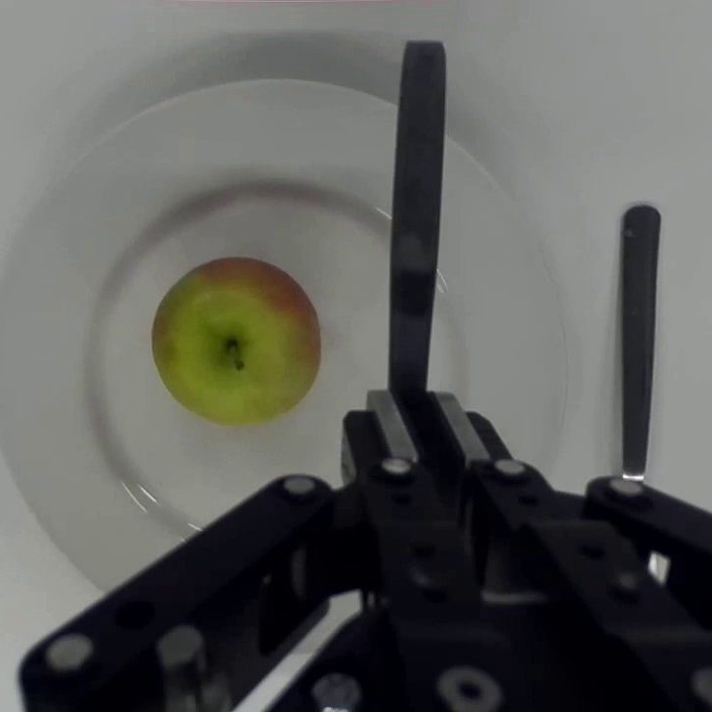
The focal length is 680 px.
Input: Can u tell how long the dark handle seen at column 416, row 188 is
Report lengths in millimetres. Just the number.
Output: 84
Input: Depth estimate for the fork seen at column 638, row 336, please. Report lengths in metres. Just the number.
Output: 0.304
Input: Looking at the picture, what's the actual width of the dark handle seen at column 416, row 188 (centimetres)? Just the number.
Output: 1.2
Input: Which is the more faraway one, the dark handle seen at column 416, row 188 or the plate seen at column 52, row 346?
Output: plate
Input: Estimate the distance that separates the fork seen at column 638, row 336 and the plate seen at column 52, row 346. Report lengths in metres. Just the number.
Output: 0.265
